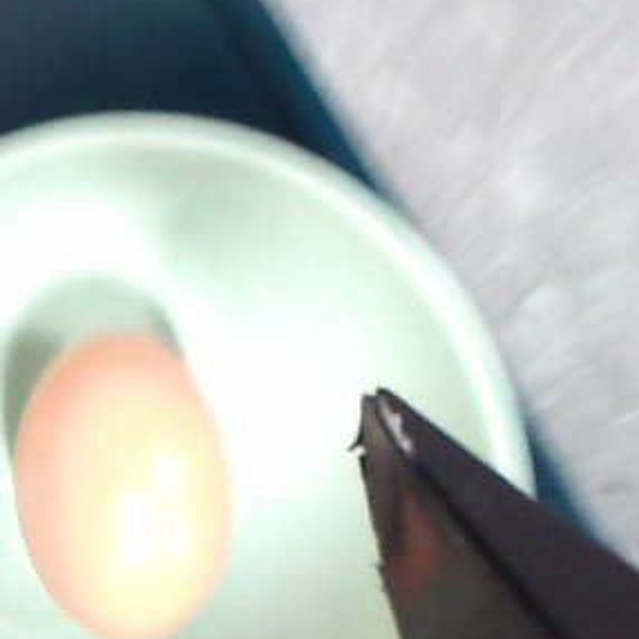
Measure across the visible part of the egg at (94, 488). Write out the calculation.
Actual size: about 4.5 cm
Opposite edges: (15, 494), (227, 480)
Size in pixels = sqrt((227 - 15)^2 + (494 - 480)^2) = 212 px
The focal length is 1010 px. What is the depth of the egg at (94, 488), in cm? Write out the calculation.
Distance from the camera = focal length * actual size / size in pixels = 1010 * 4.5 / 212 = 21.4 cm
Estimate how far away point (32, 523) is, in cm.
20.6
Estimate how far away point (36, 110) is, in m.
0.253
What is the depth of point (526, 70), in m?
0.273
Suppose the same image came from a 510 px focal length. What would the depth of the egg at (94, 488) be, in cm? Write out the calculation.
Distance from the camera = focal length * actual size / size in pixels = 510 * 4.5 / 212 = 10.8 cm
